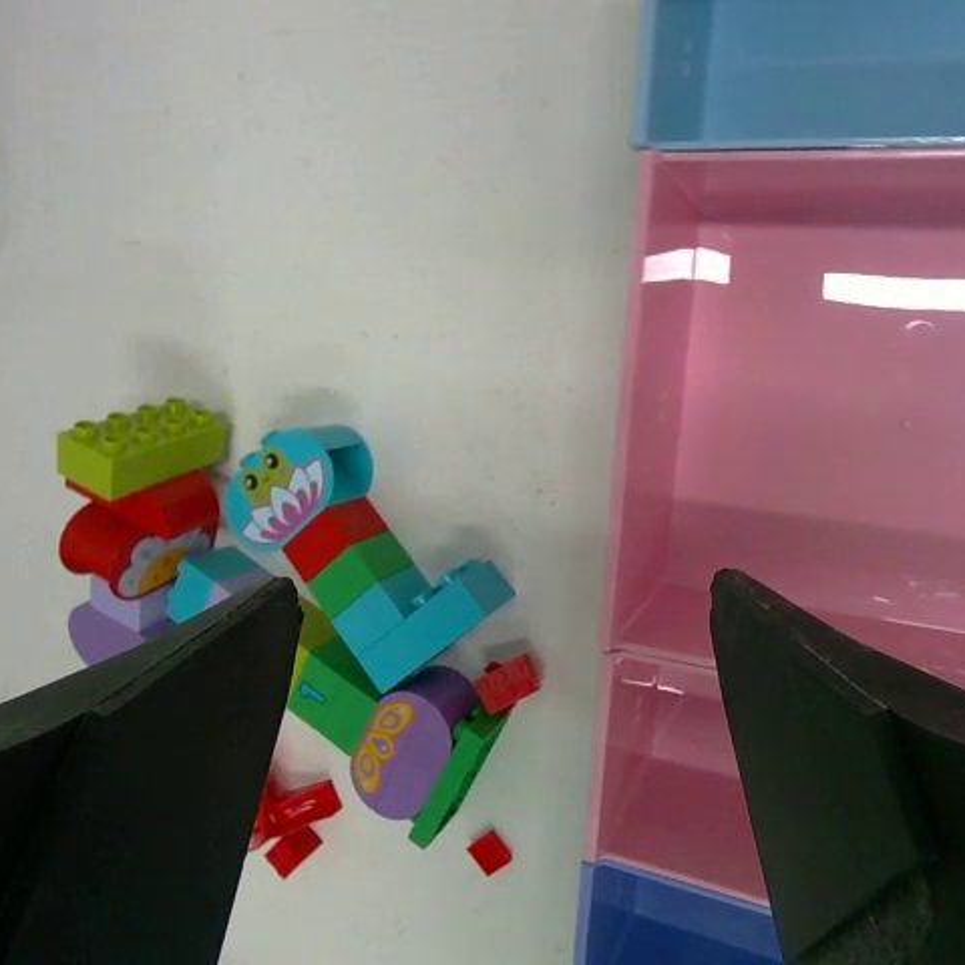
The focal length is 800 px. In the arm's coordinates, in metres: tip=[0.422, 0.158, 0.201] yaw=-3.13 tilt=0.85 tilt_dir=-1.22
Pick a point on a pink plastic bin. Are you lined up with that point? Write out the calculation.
Pink plastic bin: pixel (895, 413)
Going straight down, the gripper lands at: (643, 519)
Gap right in the image ~ 0.076 m
Gap up in the image ~ 0.032 m
Image right, in the arm's axes = (cos(yaw), sin(yaw)) = (cos(-3.13), sin(-3.13)) = (-1.000, -0.012)
Image up, in the arm's axes = (-sin(yaw), cos(yaw)) = (0.012, -1.000)
Move = gap right * image right + gap up * image up = 0.076 * (-1.000, -0.012) + 0.032 * (0.012, -1.000) = (-0.076, -0.033) m
New position = tip + move = (0.422, 0.158) + (-0.076, -0.033) = (0.346, 0.125) m
Distance to move = sqrt((-0.076)**2 + (-0.033)**2) = 0.083 m
Lined up (within 0.02 m)? 0.083 >= 0.02, so no
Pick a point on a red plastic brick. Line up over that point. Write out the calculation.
Red plastic brick: pixel (296, 845)
Going straight down, the gripper lands at: (643, 519)
Gap right in the image ~ -0.189 m
Gap up in the image ~ -0.176 m
Image right, in the arm's axes = (cos(yaw), sin(yaw)) = (cos(-3.13), sin(-3.13)) = (-1.000, -0.012)
Image up, in the arm's axes = (-sin(yaw), cos(yaw)) = (0.012, -1.000)
Move = gap right * image right + gap up * image up = -0.189 * (-1.000, -0.012) + (-0.176) * (0.012, -1.000) = (0.187, 0.178) m
New position = tip + move = (0.422, 0.158) + (0.187, 0.178) = (0.609, 0.336) m
Distance to move = sqrt(0.187**2 + 0.178**2) = 0.258 m
Already lined up (within 0.02 m)? 0.258 >= 0.02, so no
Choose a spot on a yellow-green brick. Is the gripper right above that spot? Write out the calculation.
Yellow-green brick: pixel (113, 457)
Going straight down, the gripper lands at: (643, 519)
Gap right in the image ~ -0.215 m
Gap up in the image ~ 0.019 m
Image right, in the arm's axes = (cos(yaw), sin(yaw)) = (cos(-3.13), sin(-3.13)) = (-1.000, -0.012)
Image up, in the arm's axes = (-sin(yaw), cos(yaw)) = (0.012, -1.000)
Move = gap right * image right + gap up * image up = -0.215 * (-1.000, -0.012) + 0.019 * (0.012, -1.000) = (0.215, -0.016) m
New position = tip + move = (0.422, 0.158) + (0.215, -0.016) = (0.637, 0.142) m
Distance to move = sqrt(0.215**2 + (-0.016)**2) = 0.216 m
Lined up (within 0.02 m)? 0.216 >= 0.02, so no
